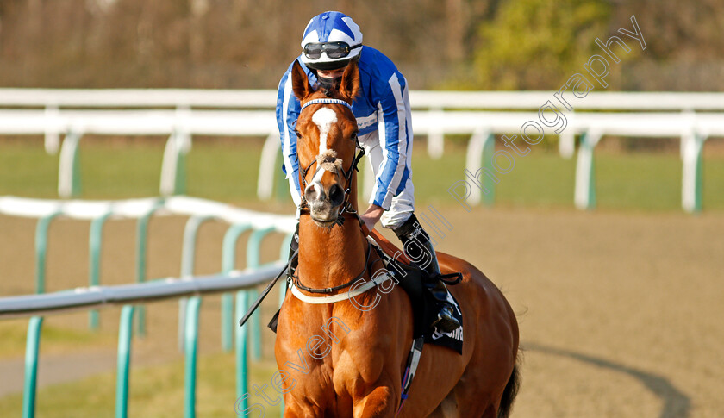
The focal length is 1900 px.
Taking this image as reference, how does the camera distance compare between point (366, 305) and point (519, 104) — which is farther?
point (519, 104)

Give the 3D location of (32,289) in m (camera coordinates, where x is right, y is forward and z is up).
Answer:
(-3.10, 17.81, -0.75)

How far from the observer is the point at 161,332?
16.2m

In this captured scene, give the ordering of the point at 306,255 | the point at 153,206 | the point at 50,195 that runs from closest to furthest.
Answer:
1. the point at 306,255
2. the point at 153,206
3. the point at 50,195

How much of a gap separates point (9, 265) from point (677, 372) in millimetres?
8806

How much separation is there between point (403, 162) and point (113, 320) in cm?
1031

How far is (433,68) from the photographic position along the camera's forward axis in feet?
151

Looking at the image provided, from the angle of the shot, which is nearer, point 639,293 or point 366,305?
point 366,305

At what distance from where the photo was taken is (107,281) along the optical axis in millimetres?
18578

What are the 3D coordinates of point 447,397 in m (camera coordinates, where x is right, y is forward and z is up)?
(0.38, 8.45, -0.84)

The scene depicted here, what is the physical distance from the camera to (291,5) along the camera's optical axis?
67.9 metres

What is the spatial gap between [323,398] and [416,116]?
952 inches

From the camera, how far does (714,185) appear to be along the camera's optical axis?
1183 inches

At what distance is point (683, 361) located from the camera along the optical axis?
13.9 m

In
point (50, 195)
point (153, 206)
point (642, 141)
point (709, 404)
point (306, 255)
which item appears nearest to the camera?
point (306, 255)

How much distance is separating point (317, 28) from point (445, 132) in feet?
72.2

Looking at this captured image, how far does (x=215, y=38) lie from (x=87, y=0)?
479 cm

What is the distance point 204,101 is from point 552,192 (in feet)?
29.4

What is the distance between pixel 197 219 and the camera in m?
14.8

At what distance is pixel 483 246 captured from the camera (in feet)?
70.3

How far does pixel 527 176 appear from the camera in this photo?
32.0 meters

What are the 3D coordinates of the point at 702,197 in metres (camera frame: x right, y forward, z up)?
(4.86, 27.09, 0.16)

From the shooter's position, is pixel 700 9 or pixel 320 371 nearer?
pixel 320 371
